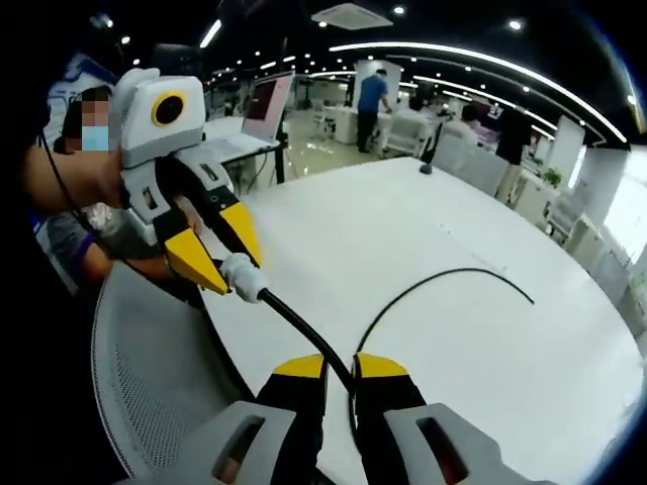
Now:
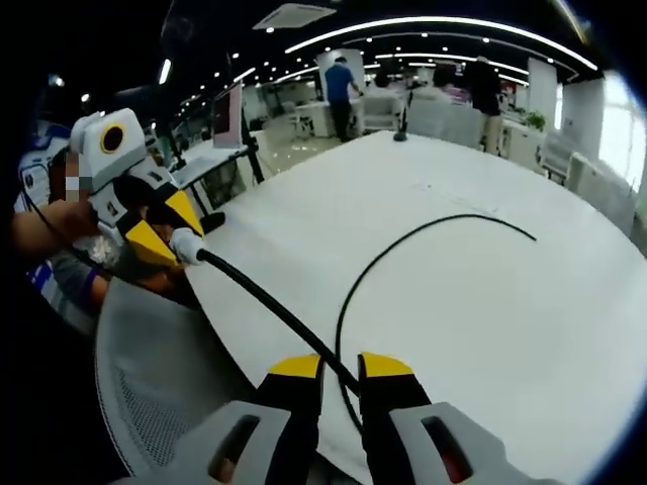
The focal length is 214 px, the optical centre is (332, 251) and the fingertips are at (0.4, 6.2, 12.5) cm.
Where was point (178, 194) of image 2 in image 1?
[237, 206]
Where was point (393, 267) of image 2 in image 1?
[407, 311]
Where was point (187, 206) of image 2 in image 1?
[246, 224]
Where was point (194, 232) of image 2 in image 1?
[252, 261]
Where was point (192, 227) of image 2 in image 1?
[249, 254]
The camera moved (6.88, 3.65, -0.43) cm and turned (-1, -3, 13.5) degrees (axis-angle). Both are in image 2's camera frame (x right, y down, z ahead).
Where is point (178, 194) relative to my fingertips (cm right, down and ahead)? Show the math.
In image 1: (237, 206)
Lens distortion: too large to triangulate
Estimated depth ≈ 14.3 cm
Right of the camera ≈ -13.1 cm
Down from the camera ≈ -4.8 cm
Offset = (right, down, depth) − fingertips = (-13.1, -4.8, 14.3) − (0.4, 6.2, 12.5) = (-13.5, -11.0, 1.8) cm
Is that point where the fingertips would close? no
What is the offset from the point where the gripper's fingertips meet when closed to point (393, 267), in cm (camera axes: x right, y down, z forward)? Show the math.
In image 1: (407, 311)
Lens distortion: too large to triangulate
Estimated depth ≈ 35.9 cm
Right of the camera ≈ 10.6 cm
Down from the camera ≈ 2.8 cm
Offset = (right, down, depth) − fingertips = (10.6, 2.8, 35.9) − (0.4, 6.2, 12.5) = (10.2, -3.4, 23.4) cm
Is that point where the fingertips would close? no
